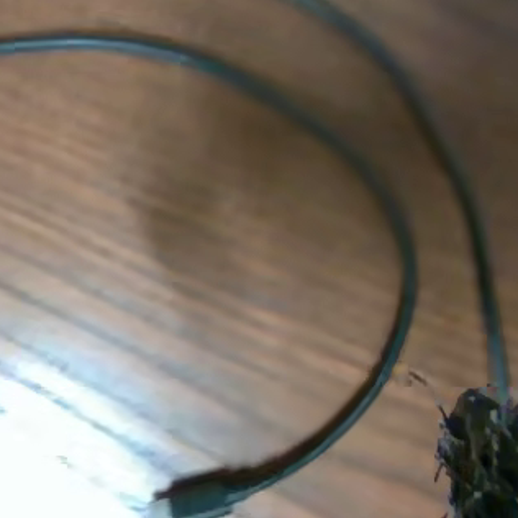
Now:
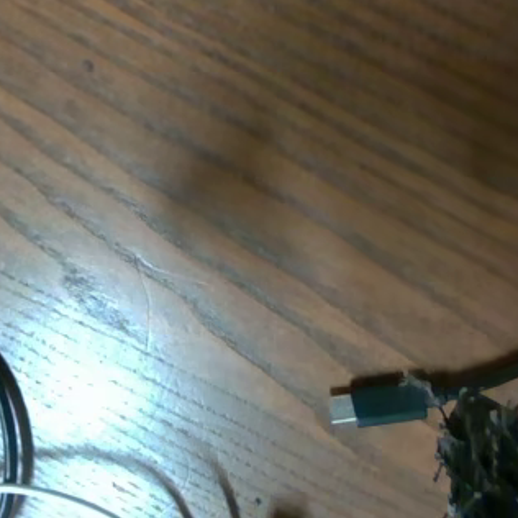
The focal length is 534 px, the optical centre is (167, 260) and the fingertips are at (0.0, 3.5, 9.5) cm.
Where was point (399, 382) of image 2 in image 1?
[207, 484]
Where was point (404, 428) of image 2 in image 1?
out of view
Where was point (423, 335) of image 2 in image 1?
[225, 437]
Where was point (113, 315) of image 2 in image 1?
out of view
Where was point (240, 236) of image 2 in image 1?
[57, 362]
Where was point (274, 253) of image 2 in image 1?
[89, 375]
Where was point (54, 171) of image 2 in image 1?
out of view
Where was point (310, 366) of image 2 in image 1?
[134, 474]
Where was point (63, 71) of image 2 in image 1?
out of view
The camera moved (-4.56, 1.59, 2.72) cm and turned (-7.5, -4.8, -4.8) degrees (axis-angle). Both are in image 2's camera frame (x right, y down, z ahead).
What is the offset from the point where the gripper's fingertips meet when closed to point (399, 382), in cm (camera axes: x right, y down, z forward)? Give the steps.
Match in image 1: (207, 484)
Lens distortion: small
Without the rotation = (207, 484) rotated by (7.5, 4.8, 4.8) degrees = (234, 411)
Shift in x = 234 - 399 = -165 px
Pixels from centre = 234 - 167 = 67 px
Depth = (focal length * move right - pixels from centre * move ahead) / shift = (534 * (-4.56) - 67 * 2.72) / (-165) = (-2435.04 - 182.24) / (-165) = -2617.28 / (-165) = 15.9 cm
Right of the camera = (x - centre x) * depth / focal length = (399 - 167) * 15.9 / 534 = 6.9 cm
Down from the camera = (y - centre y) * depth / focal length = (382 - 260) * 15.9 / 534 = 3.6 cm
From the fingertips = (right, down, depth) - fingertips = (6.9, 3.6, 15.9) - (0.0, 3.5, 9.5) = (6.9, 0.1, 6.4) cm
Would closing now pinch that exact spot? no
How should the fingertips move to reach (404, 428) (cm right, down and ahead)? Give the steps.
Match in image 1: out of view, so can't triangulate
Estimated depth: about 16.3 cm
Right of the camera = (x - centre x) * depth / focal length = (404 - 167) * 16.3 / 534 = 7.2 cm
Down from the camera = (y - centre y) * depth / focal length = (428 - 260) * 16.3 / 534 = 5.1 cm
From the fingertips = (right, down, depth) - fingertips = (7.2, 5.1, 16.3) - (0.0, 3.5, 9.5) = (7.2, 1.6, 6.8) cm
Would closing now pinch that exact spot? no
